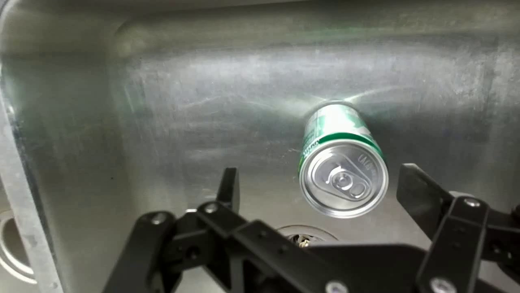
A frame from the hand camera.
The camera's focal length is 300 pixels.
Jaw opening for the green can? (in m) 0.051m
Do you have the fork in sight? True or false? false
